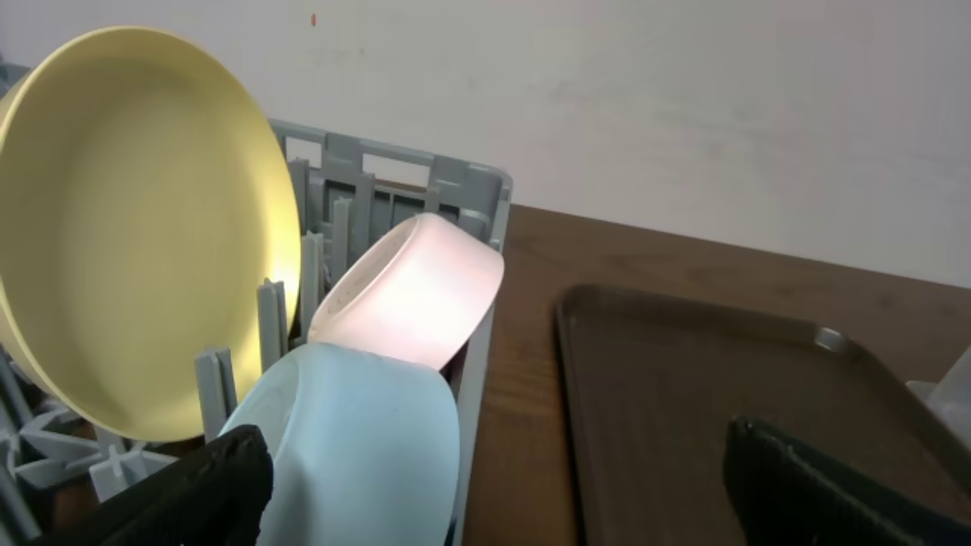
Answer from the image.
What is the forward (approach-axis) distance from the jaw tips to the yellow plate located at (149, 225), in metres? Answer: The yellow plate located at (149, 225): 0.153 metres.
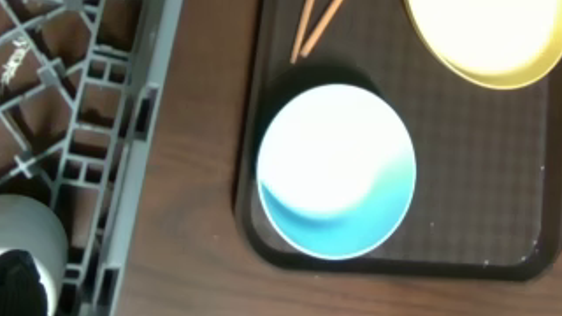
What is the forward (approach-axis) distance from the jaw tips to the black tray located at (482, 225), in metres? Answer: The black tray located at (482, 225): 0.315 metres.
